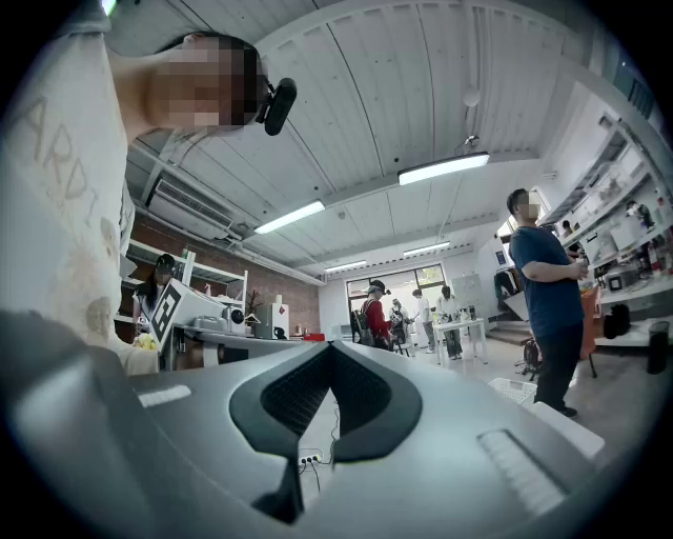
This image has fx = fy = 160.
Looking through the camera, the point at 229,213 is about 2.4 m away.
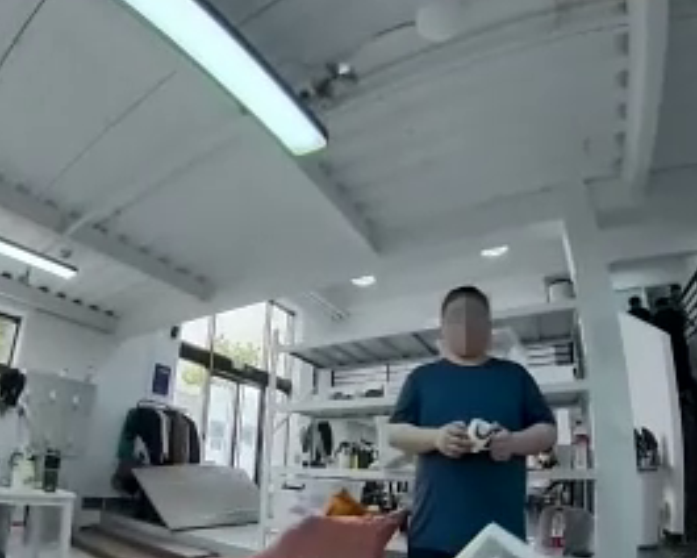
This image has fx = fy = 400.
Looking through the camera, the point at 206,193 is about 2.8 m away.
